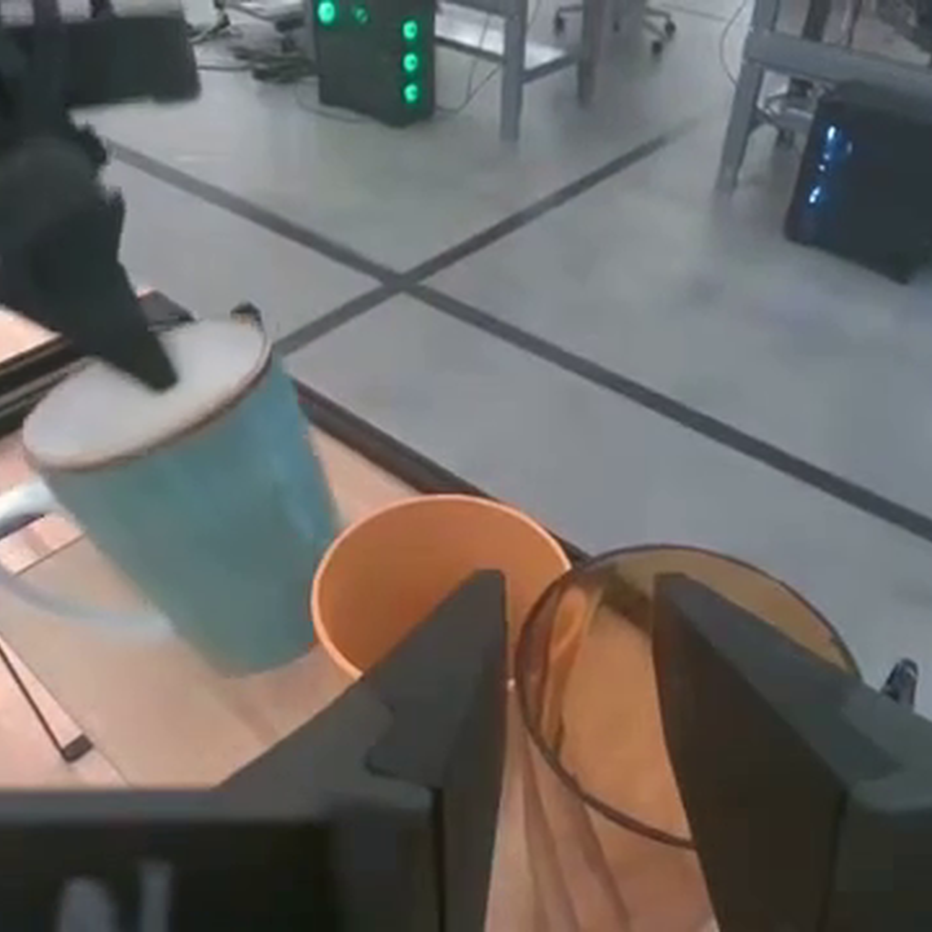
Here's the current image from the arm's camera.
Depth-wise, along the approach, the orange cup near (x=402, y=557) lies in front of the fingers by 175 millimeters.
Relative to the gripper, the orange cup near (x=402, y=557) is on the left.
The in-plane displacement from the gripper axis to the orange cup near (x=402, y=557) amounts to 52 millimeters to the left and 83 millimeters down.
